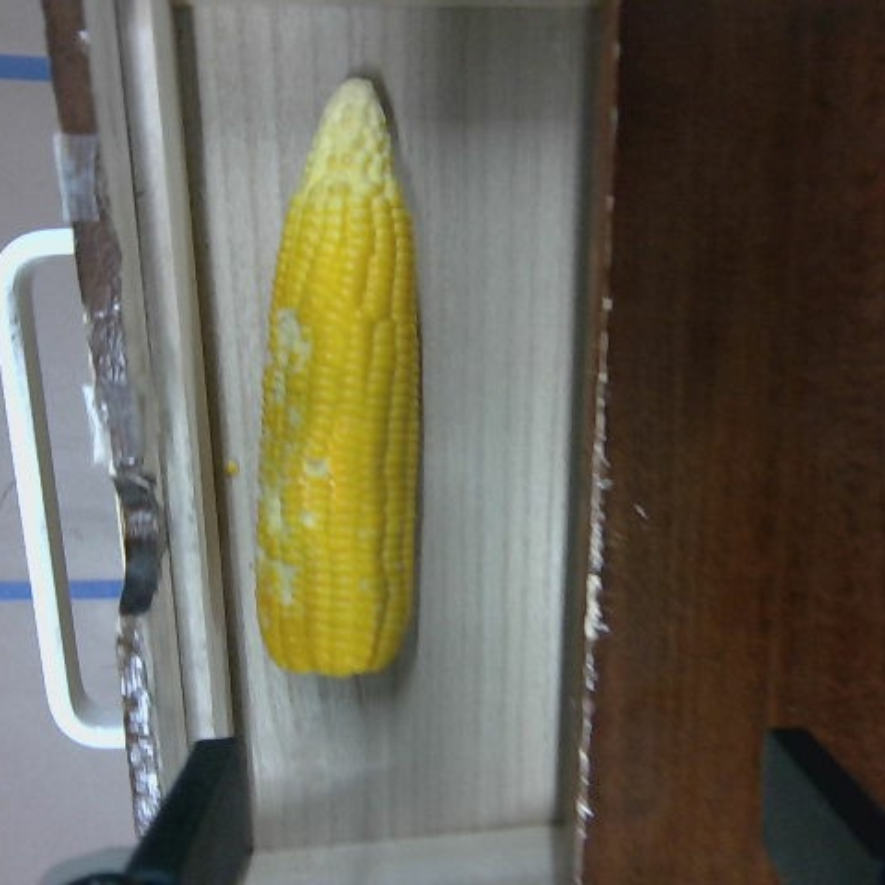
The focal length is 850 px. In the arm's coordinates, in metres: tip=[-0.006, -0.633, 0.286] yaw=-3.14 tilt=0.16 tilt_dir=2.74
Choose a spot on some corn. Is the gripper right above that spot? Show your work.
Corn: at (340, 443)
Where the gripper would land: (419, 571)
Error right in the image ≈ -0.023 m
Error up in the image ≈ 0.044 m
Image right, in the arm's axes = (cos(yaw), sin(yaw)) = (cos(-3.14), sin(-3.14)) = (-1.000, -0.002)
Image up, in the arm's axes = (-sin(yaw), cos(yaw)) = (0.002, -1.000)
Move = error right × image right + error up × image up = -0.023 × (-1.000, -0.002) + 0.044 × (0.002, -1.000) = (0.023, -0.044) m
Target = tip + move = (-0.006, -0.633) + (0.023, -0.044) = (0.017, -0.677) m
Length of the move = √(0.023² + (-0.044)²) = 0.050 m
Lined up (within 0.02 m)? 0.050 ≥ 0.02, so no
